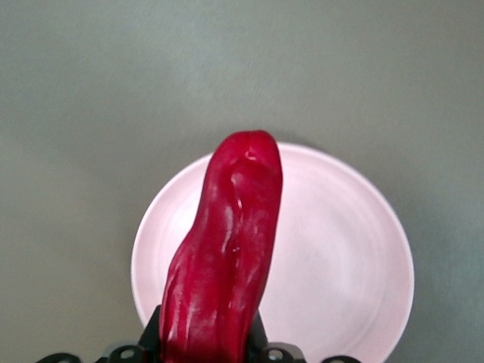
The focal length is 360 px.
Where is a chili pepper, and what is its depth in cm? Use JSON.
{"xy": [218, 275], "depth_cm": 11.6}
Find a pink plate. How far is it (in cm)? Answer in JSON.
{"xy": [337, 298], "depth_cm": 26.8}
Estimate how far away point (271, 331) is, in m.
0.28
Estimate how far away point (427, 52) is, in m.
0.23
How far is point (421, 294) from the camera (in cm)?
26.5
